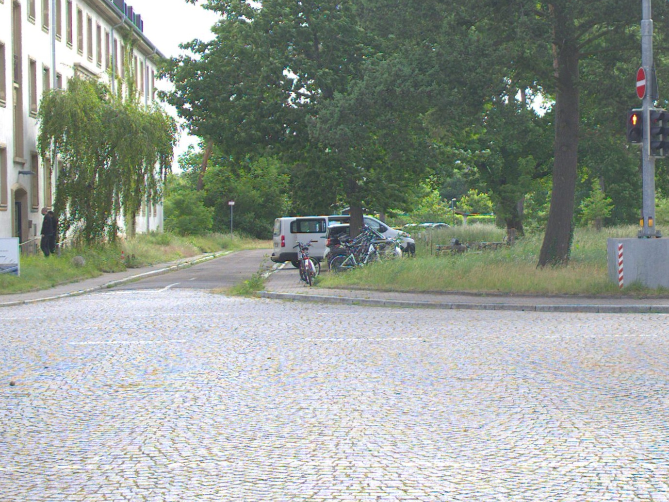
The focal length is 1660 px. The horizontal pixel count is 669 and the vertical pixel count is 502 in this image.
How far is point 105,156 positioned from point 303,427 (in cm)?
5076

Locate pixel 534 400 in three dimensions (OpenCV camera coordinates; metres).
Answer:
(1.67, 1.24, 13.83)

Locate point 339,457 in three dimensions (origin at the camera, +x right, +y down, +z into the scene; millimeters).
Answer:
(34, 1307, 10629)

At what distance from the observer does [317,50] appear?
5329 centimetres

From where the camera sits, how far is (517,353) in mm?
19000

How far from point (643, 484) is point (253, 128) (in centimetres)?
4087

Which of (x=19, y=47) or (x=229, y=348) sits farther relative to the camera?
(x=19, y=47)

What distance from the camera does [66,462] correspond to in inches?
415

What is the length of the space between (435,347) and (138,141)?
4204 centimetres

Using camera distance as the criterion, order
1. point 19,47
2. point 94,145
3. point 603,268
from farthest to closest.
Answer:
1. point 94,145
2. point 19,47
3. point 603,268

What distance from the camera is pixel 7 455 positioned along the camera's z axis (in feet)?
36.0

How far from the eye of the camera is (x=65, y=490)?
9455 millimetres

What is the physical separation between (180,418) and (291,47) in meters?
37.6

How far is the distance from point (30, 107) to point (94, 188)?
4.30 metres

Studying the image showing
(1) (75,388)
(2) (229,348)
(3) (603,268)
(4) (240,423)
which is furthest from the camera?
(3) (603,268)

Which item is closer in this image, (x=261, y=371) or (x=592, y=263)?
(x=261, y=371)

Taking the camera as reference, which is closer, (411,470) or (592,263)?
(411,470)

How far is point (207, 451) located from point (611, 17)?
2522cm

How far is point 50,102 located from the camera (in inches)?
2473

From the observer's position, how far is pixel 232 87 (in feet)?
168

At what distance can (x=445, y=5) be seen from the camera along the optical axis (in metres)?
38.0

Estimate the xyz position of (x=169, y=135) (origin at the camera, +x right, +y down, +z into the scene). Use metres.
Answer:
(-6.06, -4.22, 61.12)

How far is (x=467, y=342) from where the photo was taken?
67.7 feet
